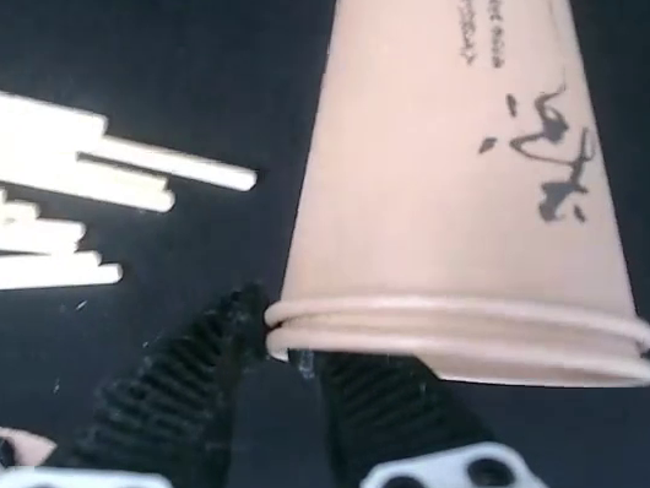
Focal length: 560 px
The camera is separated from the spot at pixel (187, 410) by 9.3 centimeters.
In camera coordinates, the spot at pixel (31, 310) has a depth of 21.3 centimeters.
Between the spot at pixel (264, 337) and the spot at pixel (198, 374), the distance is 2.1 centimeters.
The estimated distance from the spot at pixel (645, 430) to the spot at pixel (232, 254) is 18.0 centimeters.
